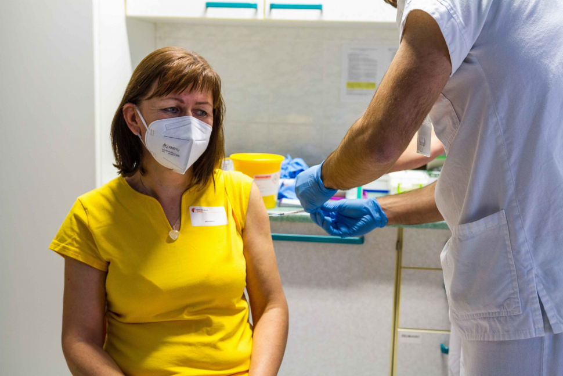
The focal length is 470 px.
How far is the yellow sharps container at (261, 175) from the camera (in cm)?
186.7
